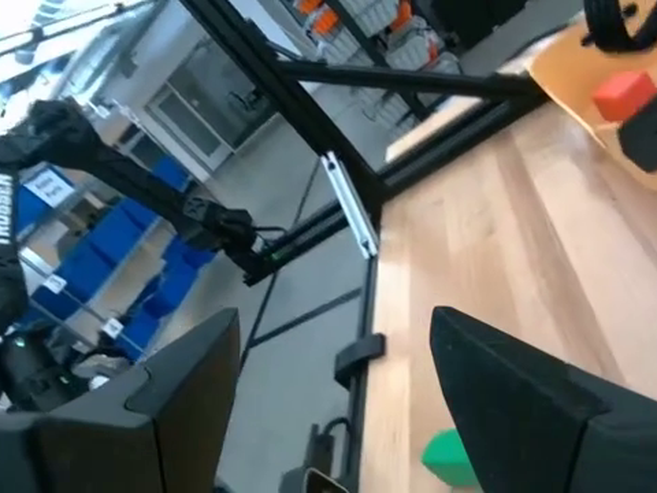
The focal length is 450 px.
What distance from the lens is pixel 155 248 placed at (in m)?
3.356

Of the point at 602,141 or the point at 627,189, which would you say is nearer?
the point at 602,141

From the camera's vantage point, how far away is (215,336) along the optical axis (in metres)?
0.085

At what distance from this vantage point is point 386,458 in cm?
32.4

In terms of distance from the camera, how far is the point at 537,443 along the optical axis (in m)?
0.069

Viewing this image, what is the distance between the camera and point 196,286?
3375 millimetres

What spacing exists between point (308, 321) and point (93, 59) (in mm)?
3572

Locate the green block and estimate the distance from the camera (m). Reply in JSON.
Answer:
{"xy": [446, 456], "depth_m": 0.259}

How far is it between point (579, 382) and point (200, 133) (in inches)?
193.14

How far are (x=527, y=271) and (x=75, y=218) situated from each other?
10.775ft

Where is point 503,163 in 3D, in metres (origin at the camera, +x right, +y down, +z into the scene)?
(0.186, -0.089, 0.494)

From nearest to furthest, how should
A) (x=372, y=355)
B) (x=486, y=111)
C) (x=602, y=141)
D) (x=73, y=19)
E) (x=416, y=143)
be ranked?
(x=602, y=141)
(x=372, y=355)
(x=486, y=111)
(x=416, y=143)
(x=73, y=19)

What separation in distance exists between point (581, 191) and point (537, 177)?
57 millimetres

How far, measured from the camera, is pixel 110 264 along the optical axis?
274.6cm

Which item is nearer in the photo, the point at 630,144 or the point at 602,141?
the point at 630,144

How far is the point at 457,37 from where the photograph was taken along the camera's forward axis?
10.046 feet

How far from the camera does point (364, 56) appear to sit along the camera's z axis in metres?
2.357

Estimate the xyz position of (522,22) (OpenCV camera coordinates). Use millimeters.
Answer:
(1249, -1454, 2985)
